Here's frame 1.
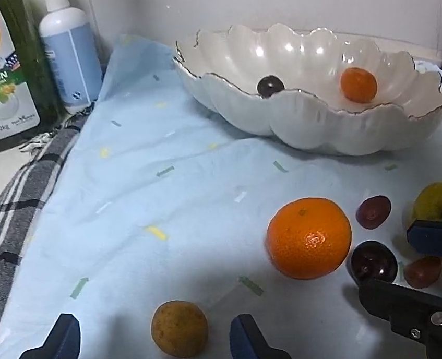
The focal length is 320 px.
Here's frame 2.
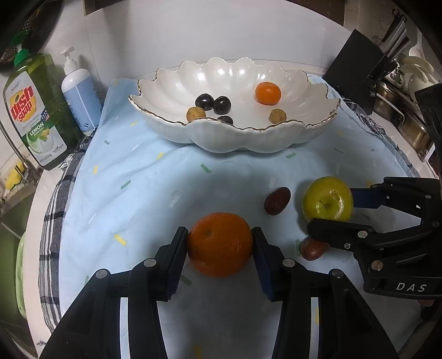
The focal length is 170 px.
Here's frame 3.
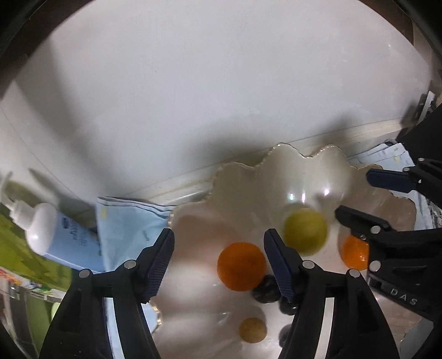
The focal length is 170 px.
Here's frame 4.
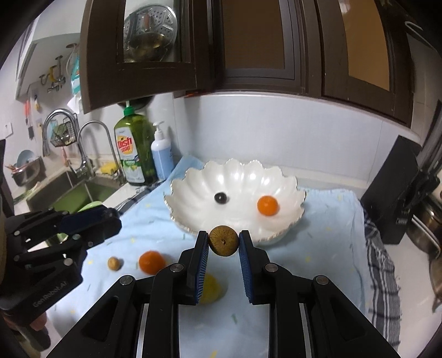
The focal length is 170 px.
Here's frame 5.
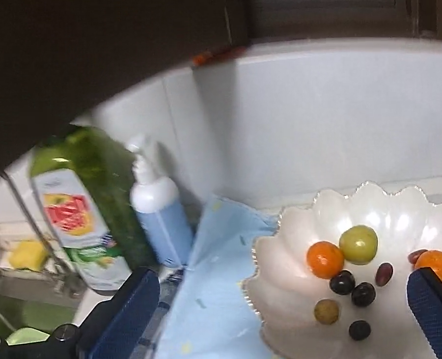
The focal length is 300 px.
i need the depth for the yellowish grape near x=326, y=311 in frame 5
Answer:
The camera sees the yellowish grape near x=326, y=311 in frame 5 at a depth of 26.8 centimetres.
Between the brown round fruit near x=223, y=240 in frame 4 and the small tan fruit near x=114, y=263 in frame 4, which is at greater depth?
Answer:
Out of the brown round fruit near x=223, y=240 in frame 4 and the small tan fruit near x=114, y=263 in frame 4, the one further from the camera is the small tan fruit.
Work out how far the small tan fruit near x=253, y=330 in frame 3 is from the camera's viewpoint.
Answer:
The small tan fruit near x=253, y=330 in frame 3 is at a depth of 10.6 centimetres.
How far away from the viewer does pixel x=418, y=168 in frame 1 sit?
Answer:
The scene depth at pixel x=418, y=168 in frame 1 is 25.3 centimetres.
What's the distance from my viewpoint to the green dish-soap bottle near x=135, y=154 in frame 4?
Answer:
The z-distance from the camera to the green dish-soap bottle near x=135, y=154 in frame 4 is 43.5 centimetres.
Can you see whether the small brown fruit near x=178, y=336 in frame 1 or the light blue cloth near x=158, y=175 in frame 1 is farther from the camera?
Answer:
Between the small brown fruit near x=178, y=336 in frame 1 and the light blue cloth near x=158, y=175 in frame 1, the greater distance from the camera belongs to the light blue cloth.
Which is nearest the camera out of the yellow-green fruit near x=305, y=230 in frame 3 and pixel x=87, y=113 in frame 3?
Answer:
Of the yellow-green fruit near x=305, y=230 in frame 3 and pixel x=87, y=113 in frame 3, the lower depth value goes to pixel x=87, y=113 in frame 3.
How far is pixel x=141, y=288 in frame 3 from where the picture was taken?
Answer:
The depth of pixel x=141, y=288 in frame 3 is 6.4 centimetres.
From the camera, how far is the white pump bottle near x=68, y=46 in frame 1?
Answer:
The white pump bottle near x=68, y=46 in frame 1 appears at a camera distance of 30.7 centimetres.
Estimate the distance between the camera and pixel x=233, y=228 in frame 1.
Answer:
The camera is separated from pixel x=233, y=228 in frame 1 by 19.6 centimetres.
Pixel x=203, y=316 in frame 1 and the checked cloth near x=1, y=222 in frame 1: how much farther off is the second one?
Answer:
The range offset of the checked cloth near x=1, y=222 in frame 1 beyond pixel x=203, y=316 in frame 1 is 7.1 centimetres.
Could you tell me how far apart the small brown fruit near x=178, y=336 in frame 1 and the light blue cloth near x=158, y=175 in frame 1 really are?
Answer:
The straight-line distance between the small brown fruit near x=178, y=336 in frame 1 and the light blue cloth near x=158, y=175 in frame 1 is 13.9 centimetres.
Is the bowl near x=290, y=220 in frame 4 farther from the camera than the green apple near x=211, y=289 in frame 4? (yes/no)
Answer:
Yes
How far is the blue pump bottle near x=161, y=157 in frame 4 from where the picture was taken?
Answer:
In camera coordinates, the blue pump bottle near x=161, y=157 in frame 4 has a depth of 46.0 centimetres.
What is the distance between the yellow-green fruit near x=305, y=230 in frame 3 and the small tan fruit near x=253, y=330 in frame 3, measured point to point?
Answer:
distance from the yellow-green fruit near x=305, y=230 in frame 3 to the small tan fruit near x=253, y=330 in frame 3 is roughly 10.1 centimetres
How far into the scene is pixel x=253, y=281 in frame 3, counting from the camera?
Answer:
Relative to the camera, pixel x=253, y=281 in frame 3 sits at a depth of 12.9 centimetres.
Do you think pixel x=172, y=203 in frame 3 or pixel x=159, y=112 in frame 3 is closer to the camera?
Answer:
Pixel x=172, y=203 in frame 3 and pixel x=159, y=112 in frame 3 differ in depth, and the closer of them is pixel x=159, y=112 in frame 3.
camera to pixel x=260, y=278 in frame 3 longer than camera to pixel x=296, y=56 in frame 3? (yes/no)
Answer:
Yes
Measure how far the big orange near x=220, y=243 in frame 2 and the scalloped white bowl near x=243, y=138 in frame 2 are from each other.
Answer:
The vector from the big orange near x=220, y=243 in frame 2 to the scalloped white bowl near x=243, y=138 in frame 2 has a length of 8.2 centimetres.
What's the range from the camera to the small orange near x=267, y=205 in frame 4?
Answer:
The estimated depth of the small orange near x=267, y=205 in frame 4 from the camera is 34.0 centimetres.
